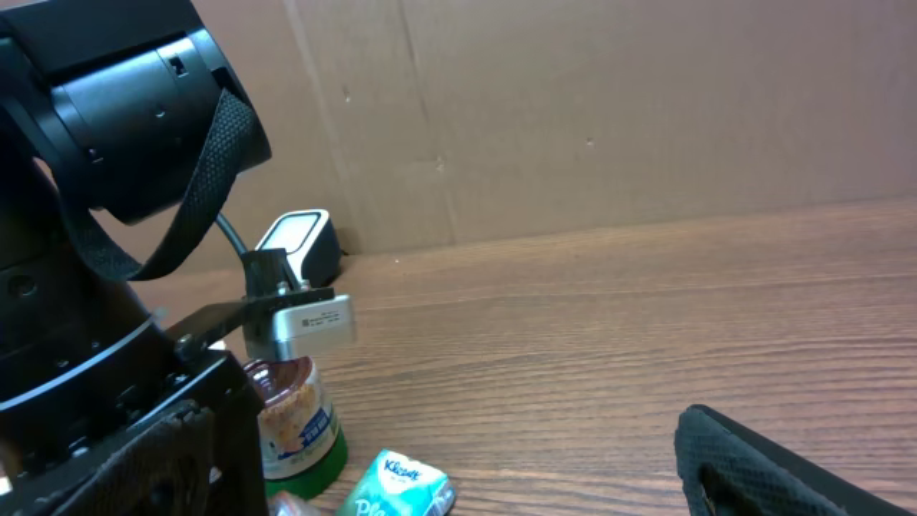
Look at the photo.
Question: How far is the bottle near (304, 445) from the tool's pointing line, up or down, in the wrist camera image?
Answer: Down 16.8 cm

Question: What vertical correction in the tool frame aligns the tool tip with the teal Kleenex pack?
Answer: Down 17.1 cm

Question: hmm, the bottle near (304, 445)... left of my hand or right?
Answer: Left

Question: In the photo, does the teal Kleenex pack appear to the left of the hand?
Answer: Yep

